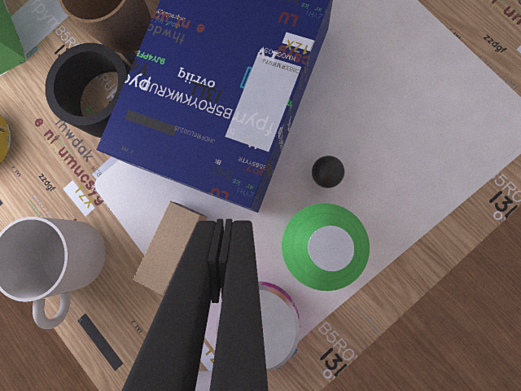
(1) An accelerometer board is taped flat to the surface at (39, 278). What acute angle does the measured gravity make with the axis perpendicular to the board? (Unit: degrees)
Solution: 89
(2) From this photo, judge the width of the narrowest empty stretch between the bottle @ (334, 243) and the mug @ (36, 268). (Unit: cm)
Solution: 21
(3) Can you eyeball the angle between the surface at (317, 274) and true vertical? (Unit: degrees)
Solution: 36
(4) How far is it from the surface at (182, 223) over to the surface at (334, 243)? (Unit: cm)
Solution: 19
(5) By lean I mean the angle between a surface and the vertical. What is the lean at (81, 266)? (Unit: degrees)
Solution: 1
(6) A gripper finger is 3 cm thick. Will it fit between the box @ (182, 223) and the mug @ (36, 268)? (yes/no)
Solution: yes
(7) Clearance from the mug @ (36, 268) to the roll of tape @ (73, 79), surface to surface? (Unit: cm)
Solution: 10
